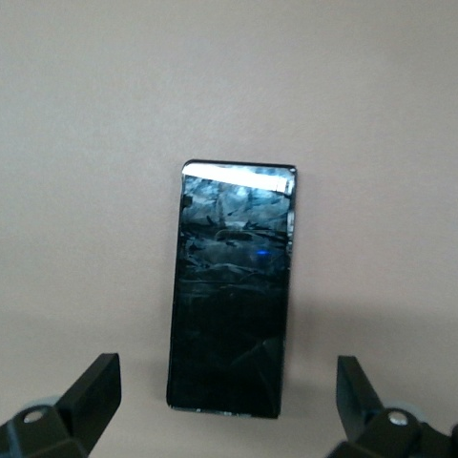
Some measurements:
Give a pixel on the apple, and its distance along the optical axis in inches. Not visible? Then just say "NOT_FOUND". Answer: NOT_FOUND
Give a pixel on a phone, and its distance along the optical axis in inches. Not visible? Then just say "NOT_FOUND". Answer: <232, 304>, 9 in
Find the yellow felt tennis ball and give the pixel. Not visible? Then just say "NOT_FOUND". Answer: NOT_FOUND
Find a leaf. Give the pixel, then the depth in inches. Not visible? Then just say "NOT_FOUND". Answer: NOT_FOUND
